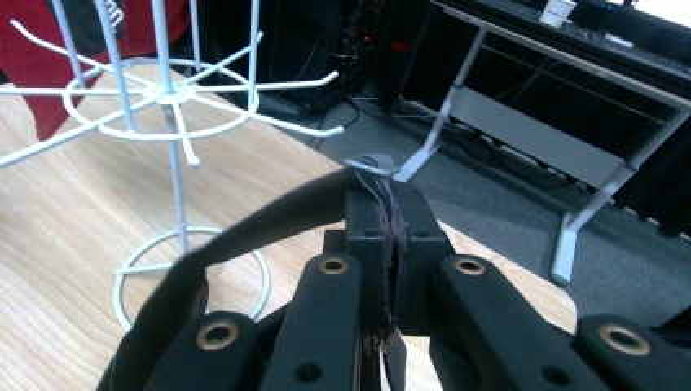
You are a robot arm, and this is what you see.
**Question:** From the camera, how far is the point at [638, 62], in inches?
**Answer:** ~32.0 in

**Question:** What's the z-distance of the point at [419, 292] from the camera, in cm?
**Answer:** ~8.1 cm

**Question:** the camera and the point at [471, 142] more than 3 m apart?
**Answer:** no

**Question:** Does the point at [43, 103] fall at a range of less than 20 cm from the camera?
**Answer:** no

